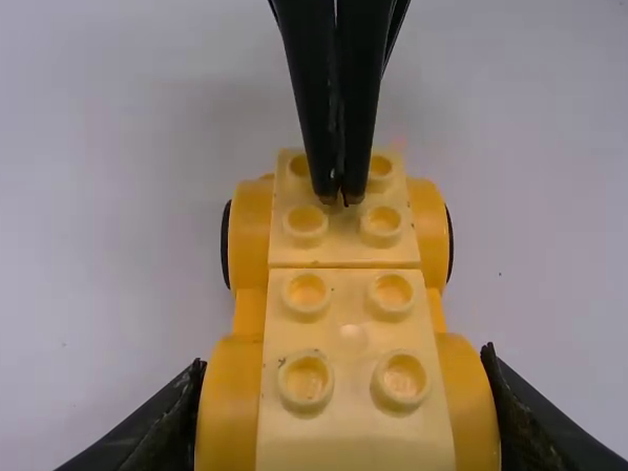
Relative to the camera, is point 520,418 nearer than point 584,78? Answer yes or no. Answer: yes
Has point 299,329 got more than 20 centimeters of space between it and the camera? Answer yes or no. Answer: no
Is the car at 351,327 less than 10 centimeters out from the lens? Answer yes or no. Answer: yes
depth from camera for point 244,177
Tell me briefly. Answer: About 15.4 centimeters from the camera.
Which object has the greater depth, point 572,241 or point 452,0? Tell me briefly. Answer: Point 452,0, I'd say.
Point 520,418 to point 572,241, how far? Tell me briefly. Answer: ~9.4 centimeters
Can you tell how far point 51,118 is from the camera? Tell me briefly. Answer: Somewhere near 17.4 centimeters.
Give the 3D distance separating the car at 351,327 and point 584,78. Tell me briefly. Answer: That's roughly 19.5 centimeters.
